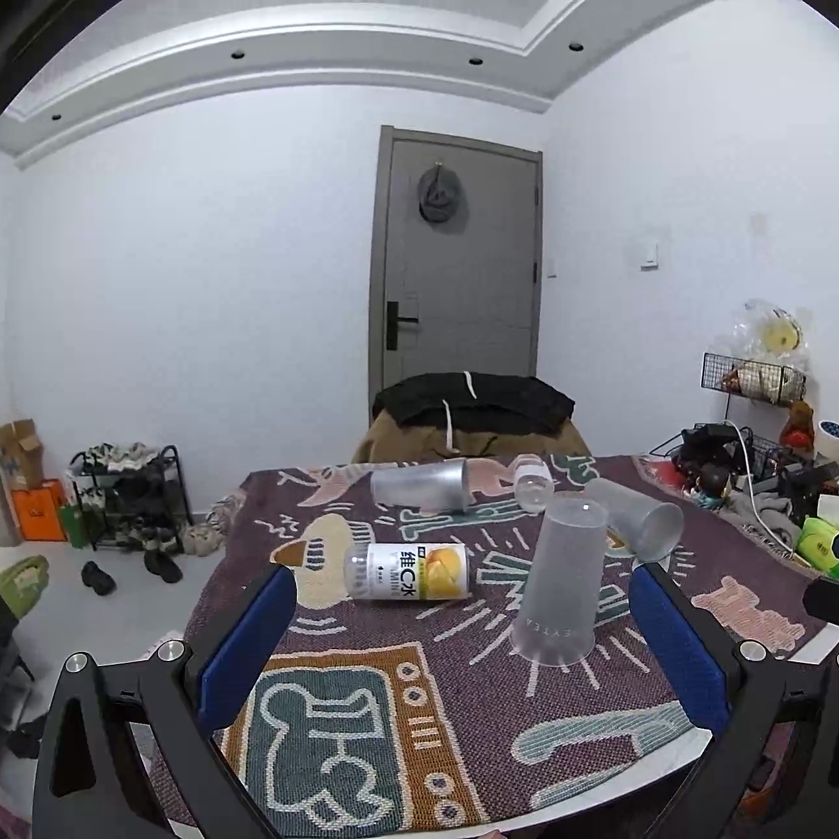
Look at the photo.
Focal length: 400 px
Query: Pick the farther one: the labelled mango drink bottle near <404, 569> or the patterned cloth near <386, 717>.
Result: the labelled mango drink bottle
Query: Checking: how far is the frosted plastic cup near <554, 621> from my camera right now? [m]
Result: 0.319 meters
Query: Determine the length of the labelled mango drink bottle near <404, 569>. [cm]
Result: 12.8 centimeters
